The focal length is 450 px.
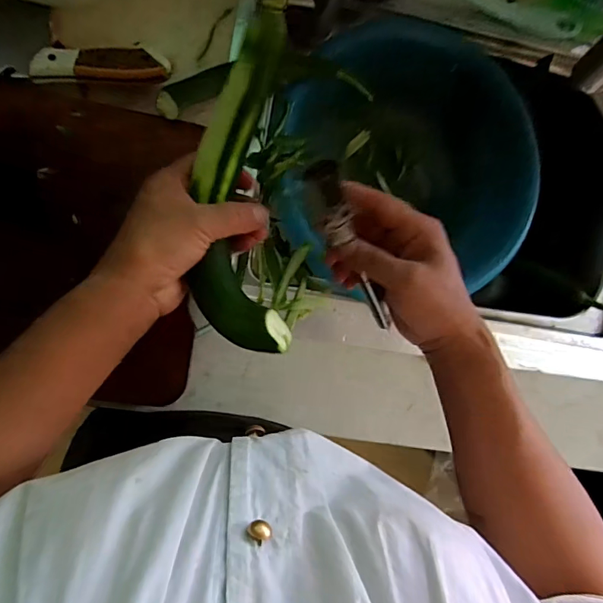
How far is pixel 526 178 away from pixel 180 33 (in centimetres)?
42.2

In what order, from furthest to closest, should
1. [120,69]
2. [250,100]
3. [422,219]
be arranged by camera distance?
[120,69]
[422,219]
[250,100]

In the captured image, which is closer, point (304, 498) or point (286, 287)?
point (304, 498)

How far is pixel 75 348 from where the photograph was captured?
0.247 m

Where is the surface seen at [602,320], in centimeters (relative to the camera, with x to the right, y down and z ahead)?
(35.6, 2.7, 59.6)

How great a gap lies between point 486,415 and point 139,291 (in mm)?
245

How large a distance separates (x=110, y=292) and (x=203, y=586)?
16.0 centimetres

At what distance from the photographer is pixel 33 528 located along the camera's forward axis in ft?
0.576

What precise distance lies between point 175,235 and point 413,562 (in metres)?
0.209

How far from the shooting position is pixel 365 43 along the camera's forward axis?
596 millimetres

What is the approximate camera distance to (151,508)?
19.3cm

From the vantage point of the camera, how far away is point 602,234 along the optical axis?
61.0 centimetres

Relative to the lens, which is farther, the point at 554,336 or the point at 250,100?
the point at 554,336

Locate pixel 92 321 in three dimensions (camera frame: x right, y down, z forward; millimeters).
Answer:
(-122, 12, 247)

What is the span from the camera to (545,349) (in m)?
0.564

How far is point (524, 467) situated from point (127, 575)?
0.860 feet

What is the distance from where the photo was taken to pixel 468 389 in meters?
0.331

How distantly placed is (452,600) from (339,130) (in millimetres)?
582

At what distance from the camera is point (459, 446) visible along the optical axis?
0.346m

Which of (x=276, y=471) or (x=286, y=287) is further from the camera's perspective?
(x=286, y=287)

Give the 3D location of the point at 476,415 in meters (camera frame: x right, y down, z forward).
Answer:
(0.119, 0.081, 0.327)

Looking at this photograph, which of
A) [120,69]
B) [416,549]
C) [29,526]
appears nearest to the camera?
[29,526]

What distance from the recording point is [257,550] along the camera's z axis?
0.193m
